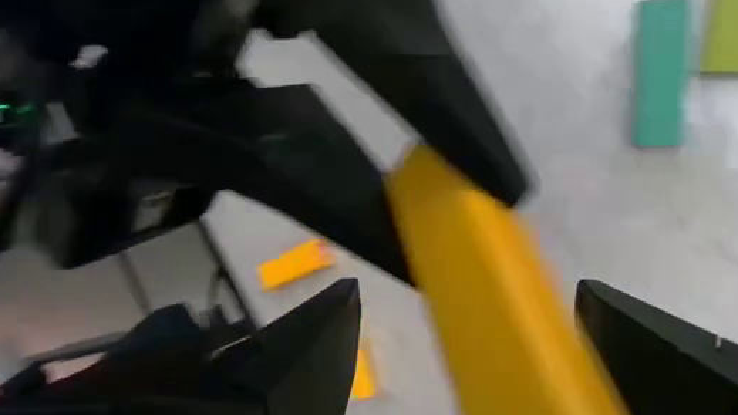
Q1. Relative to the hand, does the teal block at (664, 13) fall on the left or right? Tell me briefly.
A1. Right.

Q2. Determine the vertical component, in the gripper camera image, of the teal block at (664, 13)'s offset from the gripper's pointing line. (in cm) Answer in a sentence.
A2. I'd say 7 centimeters up.

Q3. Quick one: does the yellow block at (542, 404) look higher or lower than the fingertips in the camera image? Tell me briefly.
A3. The yellow block at (542, 404) is lower in the camera image.

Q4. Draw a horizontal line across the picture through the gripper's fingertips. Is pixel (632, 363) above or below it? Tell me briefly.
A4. Pixel (632, 363) appears below the gripper's fingertips in the picture.

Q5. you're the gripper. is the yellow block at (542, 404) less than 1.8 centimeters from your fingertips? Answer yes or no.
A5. No

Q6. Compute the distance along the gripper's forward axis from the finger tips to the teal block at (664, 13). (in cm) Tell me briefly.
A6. Around 16 centimeters forward.

